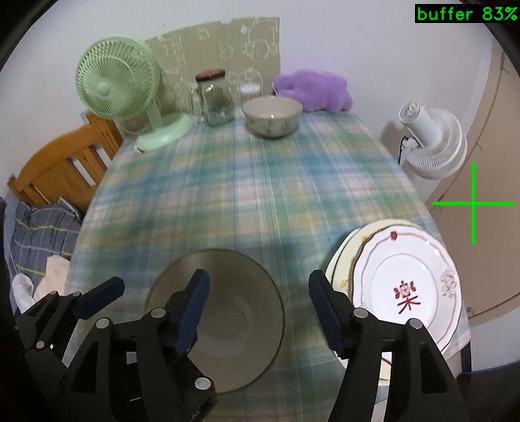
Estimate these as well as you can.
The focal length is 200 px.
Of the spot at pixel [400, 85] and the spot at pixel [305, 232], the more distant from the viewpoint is the spot at pixel [400, 85].
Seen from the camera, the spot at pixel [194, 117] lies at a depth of 50.1 cm.
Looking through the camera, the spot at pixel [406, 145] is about 50.3 cm away.
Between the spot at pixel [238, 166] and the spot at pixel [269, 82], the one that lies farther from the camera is the spot at pixel [269, 82].
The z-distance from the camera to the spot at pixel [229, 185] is 33.2 cm.
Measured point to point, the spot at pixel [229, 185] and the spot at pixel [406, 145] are 60.4 cm apart.
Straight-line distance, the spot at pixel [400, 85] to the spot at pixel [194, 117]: 71.8 cm.
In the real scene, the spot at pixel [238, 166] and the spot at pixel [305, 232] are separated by 17.8 cm, point to point.
